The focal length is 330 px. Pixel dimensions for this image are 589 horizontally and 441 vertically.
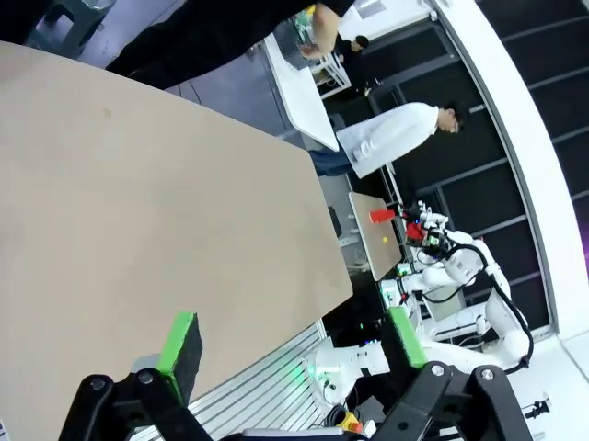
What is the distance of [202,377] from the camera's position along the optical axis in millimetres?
499

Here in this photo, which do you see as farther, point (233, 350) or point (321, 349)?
point (321, 349)

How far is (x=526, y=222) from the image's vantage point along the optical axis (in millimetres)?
3180

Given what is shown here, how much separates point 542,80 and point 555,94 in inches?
8.72

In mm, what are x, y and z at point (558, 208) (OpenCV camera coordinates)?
(2910, -201, 2854)

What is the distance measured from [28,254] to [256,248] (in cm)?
51.5

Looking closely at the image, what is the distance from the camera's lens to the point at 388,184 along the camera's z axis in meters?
3.759

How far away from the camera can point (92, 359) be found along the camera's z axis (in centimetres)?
34.7

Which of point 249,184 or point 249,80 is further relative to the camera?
point 249,80

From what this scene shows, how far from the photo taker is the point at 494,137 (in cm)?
328.4

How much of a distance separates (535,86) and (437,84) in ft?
4.034

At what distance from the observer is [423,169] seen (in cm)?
368.1

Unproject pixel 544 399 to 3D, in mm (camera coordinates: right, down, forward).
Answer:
(557, 384, 516)

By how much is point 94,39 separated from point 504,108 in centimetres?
386.8

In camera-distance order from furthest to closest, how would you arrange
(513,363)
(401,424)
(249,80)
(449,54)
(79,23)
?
(449,54), (249,80), (79,23), (513,363), (401,424)

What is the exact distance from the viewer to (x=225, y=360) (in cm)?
56.3

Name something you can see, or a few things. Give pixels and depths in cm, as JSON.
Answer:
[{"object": "tan table", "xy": [138, 202], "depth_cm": 50.7}]

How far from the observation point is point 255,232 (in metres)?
0.793
